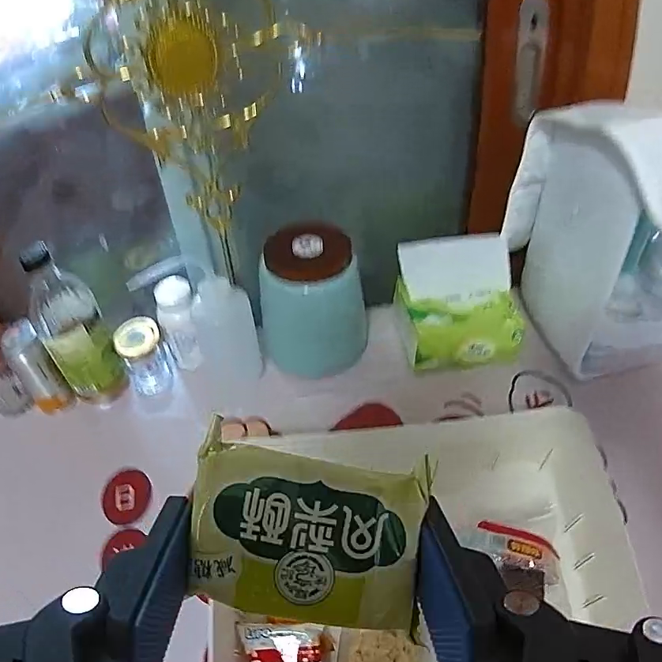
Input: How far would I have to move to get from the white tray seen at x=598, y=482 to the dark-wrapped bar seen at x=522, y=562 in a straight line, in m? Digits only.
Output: 0.090
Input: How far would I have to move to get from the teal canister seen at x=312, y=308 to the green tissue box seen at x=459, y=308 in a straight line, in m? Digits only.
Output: 0.154
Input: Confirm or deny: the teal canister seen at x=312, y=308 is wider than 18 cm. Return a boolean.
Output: false
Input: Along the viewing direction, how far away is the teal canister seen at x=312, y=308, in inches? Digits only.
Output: 17.7
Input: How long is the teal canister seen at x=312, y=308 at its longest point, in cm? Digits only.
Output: 16.1
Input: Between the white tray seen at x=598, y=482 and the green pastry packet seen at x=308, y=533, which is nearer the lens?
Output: green pastry packet
